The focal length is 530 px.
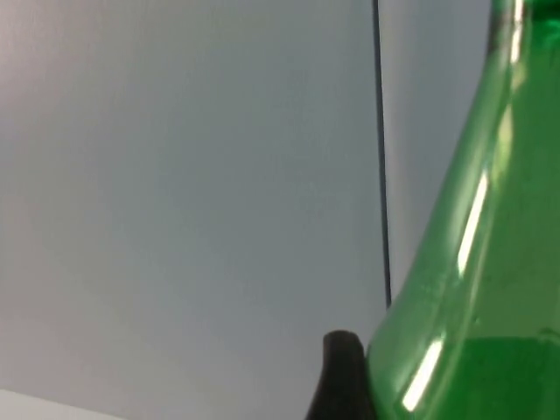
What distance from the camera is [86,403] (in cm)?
43.3

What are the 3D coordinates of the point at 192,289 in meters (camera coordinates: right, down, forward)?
(-0.058, 0.043, 0.355)

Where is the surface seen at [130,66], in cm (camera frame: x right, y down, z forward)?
(-9.2, -9.9, 33.4)

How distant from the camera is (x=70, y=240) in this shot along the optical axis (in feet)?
1.302

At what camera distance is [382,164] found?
0.275 m

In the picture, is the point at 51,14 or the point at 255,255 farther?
the point at 51,14

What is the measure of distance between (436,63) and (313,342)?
170 millimetres

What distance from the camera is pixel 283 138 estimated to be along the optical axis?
0.297 metres

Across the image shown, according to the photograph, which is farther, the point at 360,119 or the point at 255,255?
the point at 255,255

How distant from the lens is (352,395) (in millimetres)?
86

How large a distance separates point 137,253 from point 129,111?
0.096 metres

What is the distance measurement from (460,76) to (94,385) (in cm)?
34.7

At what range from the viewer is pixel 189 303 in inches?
14.12

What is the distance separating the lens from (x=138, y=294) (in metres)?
0.378

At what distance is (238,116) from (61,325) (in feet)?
0.777

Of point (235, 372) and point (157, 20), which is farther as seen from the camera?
point (235, 372)

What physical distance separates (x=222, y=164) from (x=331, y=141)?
0.234 ft

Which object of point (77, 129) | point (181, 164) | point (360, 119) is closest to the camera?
point (360, 119)

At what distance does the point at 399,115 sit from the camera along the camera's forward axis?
0.265 m

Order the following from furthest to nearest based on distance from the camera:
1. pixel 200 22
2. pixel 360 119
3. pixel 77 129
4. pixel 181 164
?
1. pixel 77 129
2. pixel 181 164
3. pixel 200 22
4. pixel 360 119

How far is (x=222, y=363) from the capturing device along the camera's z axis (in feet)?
1.171

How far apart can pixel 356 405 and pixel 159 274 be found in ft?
0.977

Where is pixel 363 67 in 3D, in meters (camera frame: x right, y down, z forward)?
(0.042, -0.079, 0.268)
